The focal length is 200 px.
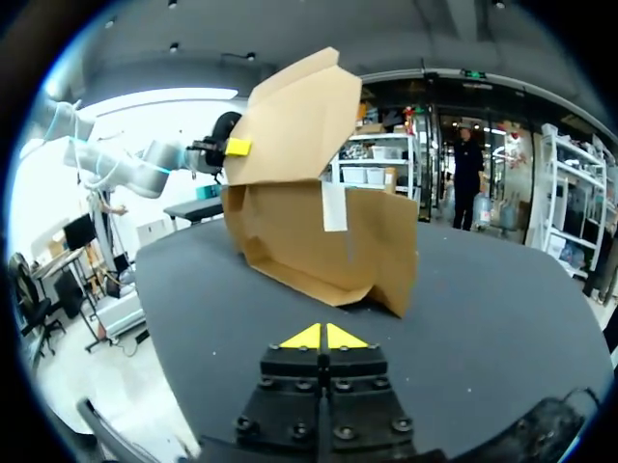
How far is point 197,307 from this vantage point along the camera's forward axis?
23.3 cm

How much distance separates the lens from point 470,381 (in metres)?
0.112

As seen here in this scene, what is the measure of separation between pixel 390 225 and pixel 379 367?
141 millimetres

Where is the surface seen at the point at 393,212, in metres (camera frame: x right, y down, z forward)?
(0.064, -0.032, 0.176)

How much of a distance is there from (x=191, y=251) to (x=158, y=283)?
161 millimetres

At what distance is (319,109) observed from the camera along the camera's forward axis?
0.554 feet

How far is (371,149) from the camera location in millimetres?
2583

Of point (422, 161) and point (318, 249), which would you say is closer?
point (318, 249)

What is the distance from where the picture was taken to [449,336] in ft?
0.558

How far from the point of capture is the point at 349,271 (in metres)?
0.256

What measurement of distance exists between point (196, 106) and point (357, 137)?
8.718ft

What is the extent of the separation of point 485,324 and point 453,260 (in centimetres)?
18.5

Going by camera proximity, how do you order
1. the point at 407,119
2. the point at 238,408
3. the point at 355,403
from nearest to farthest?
the point at 355,403 < the point at 238,408 < the point at 407,119

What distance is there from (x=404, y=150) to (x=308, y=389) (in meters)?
2.942

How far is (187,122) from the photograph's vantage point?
2.185m

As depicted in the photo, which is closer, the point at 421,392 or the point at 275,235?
the point at 421,392

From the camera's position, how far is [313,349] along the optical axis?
0.084 meters

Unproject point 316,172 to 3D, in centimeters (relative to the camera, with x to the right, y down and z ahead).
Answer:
(-0.6, -6.8, 17.4)

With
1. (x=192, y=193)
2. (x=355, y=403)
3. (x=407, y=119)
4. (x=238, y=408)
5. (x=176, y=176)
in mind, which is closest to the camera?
(x=355, y=403)

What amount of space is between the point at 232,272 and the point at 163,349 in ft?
0.634

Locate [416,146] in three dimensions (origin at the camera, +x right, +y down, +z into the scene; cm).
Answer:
(129.0, -140.5, 232.7)

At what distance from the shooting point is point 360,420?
0.044 m

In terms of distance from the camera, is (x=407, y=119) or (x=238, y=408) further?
(x=407, y=119)
